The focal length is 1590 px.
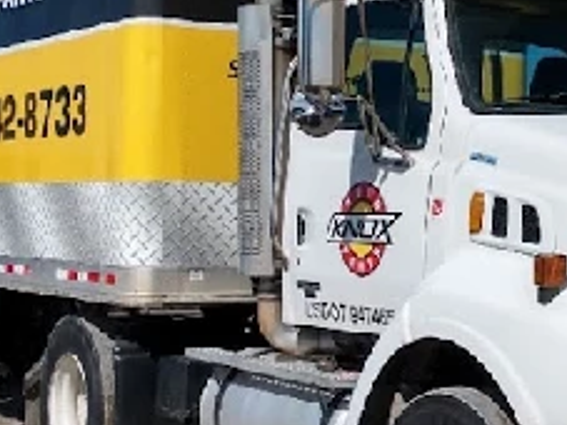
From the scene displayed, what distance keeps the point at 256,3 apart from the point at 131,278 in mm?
1502

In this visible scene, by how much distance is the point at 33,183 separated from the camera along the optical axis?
9168 mm

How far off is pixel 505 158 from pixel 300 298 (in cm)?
167

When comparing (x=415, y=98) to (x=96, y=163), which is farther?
(x=96, y=163)

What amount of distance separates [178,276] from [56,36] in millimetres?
1652

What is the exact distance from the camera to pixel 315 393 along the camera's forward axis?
22.8 feet

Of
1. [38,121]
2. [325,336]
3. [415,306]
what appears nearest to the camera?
[415,306]

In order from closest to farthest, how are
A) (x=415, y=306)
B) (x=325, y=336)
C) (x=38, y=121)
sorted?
1. (x=415, y=306)
2. (x=325, y=336)
3. (x=38, y=121)

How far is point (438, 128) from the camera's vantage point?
20.7 feet

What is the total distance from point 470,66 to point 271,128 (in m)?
1.46

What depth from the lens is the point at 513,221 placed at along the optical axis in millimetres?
5839

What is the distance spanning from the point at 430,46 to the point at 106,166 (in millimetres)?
2367

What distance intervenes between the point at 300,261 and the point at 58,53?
2.27 metres

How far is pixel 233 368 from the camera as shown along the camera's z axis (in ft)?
25.7

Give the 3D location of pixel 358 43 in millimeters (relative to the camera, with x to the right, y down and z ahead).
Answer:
(315, -710, 6706)

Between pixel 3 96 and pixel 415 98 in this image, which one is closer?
pixel 415 98

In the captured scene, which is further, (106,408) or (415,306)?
(106,408)

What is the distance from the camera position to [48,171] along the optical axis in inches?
350

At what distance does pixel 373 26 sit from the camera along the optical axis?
667 centimetres

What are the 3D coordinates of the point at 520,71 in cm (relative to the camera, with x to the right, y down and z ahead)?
(96, -57, 637)

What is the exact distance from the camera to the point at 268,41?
24.8ft

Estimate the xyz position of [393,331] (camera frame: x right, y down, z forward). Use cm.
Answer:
(42, 46, 611)

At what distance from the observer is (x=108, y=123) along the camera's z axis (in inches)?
322
